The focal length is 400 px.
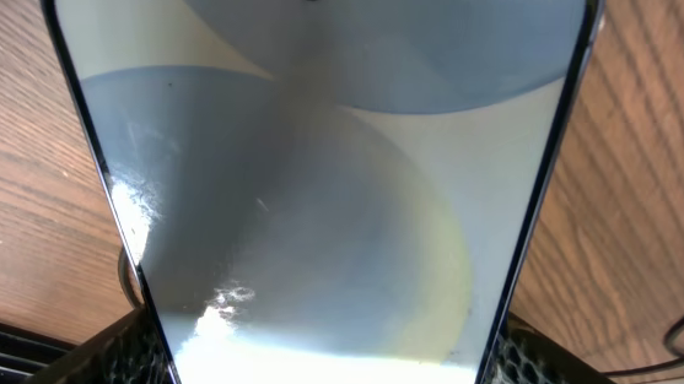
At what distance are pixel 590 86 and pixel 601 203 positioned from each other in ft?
0.229

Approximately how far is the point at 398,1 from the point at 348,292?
0.053 meters

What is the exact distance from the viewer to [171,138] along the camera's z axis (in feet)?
0.208

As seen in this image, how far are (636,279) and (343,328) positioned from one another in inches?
8.87

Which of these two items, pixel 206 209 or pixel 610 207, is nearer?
pixel 206 209

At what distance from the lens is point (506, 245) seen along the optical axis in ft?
0.235

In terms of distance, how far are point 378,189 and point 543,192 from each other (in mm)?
27

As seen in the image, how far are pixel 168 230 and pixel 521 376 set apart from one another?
0.241ft

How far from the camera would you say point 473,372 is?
0.090 meters

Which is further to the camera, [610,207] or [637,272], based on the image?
[637,272]

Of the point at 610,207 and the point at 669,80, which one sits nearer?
the point at 669,80

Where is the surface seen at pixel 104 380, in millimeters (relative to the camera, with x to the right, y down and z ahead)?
(-41, 32, 67)

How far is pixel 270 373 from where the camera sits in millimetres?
94

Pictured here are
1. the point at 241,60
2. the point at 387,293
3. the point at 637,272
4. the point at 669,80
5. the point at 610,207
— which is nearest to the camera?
the point at 241,60

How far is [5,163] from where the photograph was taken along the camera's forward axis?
16.4cm

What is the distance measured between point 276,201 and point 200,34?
0.094ft

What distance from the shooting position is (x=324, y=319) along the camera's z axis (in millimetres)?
84

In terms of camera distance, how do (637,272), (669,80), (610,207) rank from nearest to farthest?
1. (669,80)
2. (610,207)
3. (637,272)

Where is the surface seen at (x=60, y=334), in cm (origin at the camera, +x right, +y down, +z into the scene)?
(-22.2, 11.3, 30.9)

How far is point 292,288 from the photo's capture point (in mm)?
79

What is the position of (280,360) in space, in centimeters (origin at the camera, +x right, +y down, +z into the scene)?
(-1.4, 3.8, 9.1)

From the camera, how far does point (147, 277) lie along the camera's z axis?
79mm

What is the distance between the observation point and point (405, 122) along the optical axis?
2.39 inches
